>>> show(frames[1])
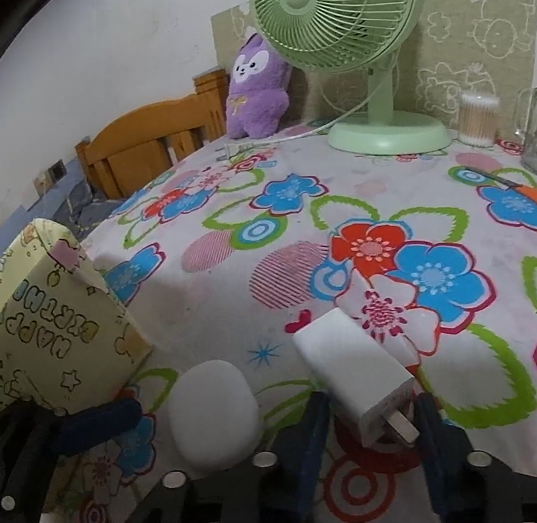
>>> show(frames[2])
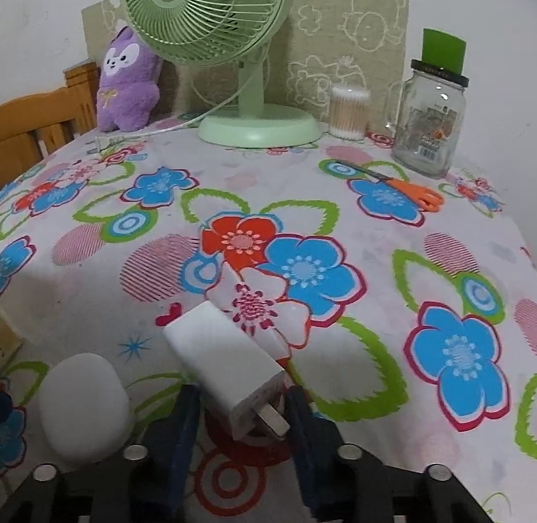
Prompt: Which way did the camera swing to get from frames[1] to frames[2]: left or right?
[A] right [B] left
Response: [A]

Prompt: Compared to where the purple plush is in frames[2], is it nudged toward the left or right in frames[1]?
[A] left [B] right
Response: [B]

